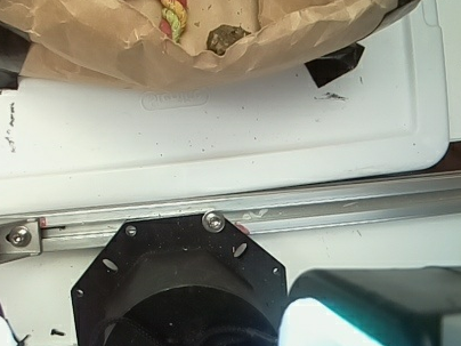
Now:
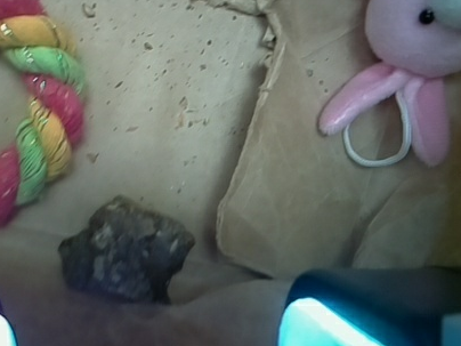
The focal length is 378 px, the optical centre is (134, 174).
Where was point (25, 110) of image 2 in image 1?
[164, 10]
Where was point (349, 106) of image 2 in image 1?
out of view
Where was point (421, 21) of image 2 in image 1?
out of view
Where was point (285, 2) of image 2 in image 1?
out of view
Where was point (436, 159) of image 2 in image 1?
out of view
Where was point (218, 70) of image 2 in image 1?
out of view
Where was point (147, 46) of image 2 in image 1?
out of view
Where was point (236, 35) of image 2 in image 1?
out of view
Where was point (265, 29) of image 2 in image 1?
out of view
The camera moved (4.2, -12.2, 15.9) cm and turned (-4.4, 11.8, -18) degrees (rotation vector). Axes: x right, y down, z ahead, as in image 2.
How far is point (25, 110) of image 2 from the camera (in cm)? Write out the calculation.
In image 1: (164, 10)
Lens distortion: small
Without the rotation = (164, 10) rotated by (4.4, -11.8, 18) degrees = (142, -18)
Parallax in y = -18 - 110 = -128 px
Pixels from centre = -18 - 174 = -192 px
Depth = (focal length * move down - pixels from centre * move ahead) / parallax = (378 * (-12.2) - (-192) * 15.9) / (-128) = (-4611.6 - (-3052.8)) / (-128) = -1558.8 / (-128) = 12.2 cm
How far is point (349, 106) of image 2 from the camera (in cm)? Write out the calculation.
In image 1: out of view, so can't triangulate
Depth by eye ~ 12.7 cm
